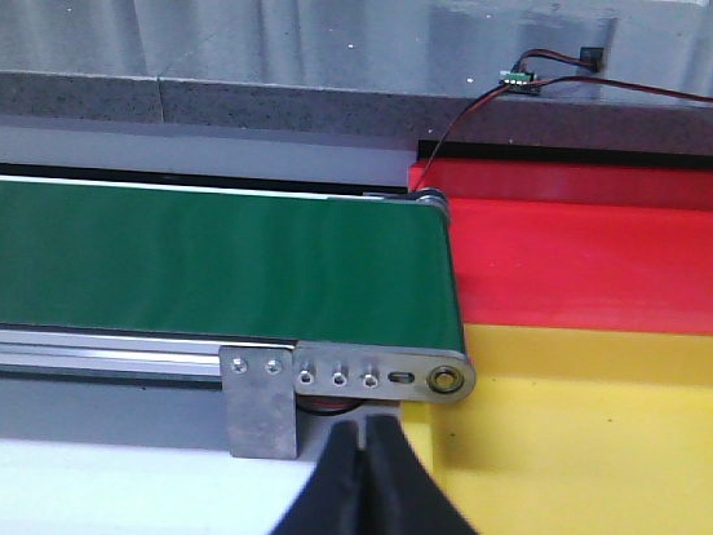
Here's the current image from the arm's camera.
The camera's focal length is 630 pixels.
- I want to know how far the metal bracket at column 257, row 375 is from the camera. Give it in inches.
- 11.5 in
- Edge to edge, how wide is the metal bracket at column 257, row 375, in inches?
- 1.3 in
